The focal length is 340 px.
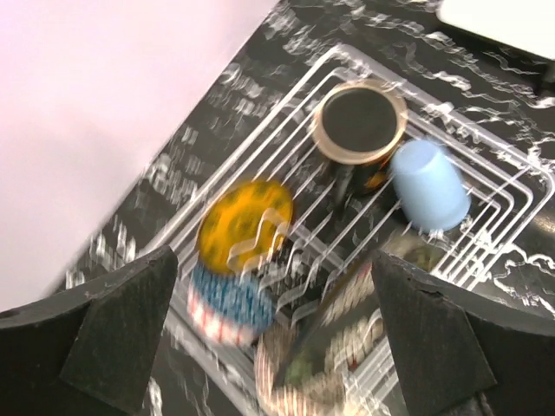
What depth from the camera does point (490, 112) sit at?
489mm

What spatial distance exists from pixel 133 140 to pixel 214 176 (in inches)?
5.49

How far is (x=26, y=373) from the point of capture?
6.0 cm

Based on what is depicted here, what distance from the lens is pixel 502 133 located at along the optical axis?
0.478m

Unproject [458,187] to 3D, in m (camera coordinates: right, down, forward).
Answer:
(0.209, -0.028, 0.392)

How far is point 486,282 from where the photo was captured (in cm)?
43.8

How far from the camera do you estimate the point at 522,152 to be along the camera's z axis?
1.529 feet

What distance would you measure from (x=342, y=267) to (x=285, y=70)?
0.346 metres

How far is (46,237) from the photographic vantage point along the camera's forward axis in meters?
0.507

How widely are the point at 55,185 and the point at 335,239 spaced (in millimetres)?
404

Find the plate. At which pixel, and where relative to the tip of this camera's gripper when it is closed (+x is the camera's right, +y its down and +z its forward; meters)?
(244,227), offset (-0.043, 0.002, 0.300)

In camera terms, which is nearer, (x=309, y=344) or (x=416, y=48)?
(x=309, y=344)

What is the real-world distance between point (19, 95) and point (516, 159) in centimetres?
62.7

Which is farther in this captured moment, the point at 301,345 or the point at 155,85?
the point at 155,85

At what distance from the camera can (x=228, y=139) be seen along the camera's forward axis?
1.877 feet

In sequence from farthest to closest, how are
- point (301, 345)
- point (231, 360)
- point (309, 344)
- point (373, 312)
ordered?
point (231, 360)
point (373, 312)
point (309, 344)
point (301, 345)

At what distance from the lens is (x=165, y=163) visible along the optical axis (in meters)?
0.588

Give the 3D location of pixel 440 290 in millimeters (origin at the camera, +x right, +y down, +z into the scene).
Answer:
(46, 23, 95)
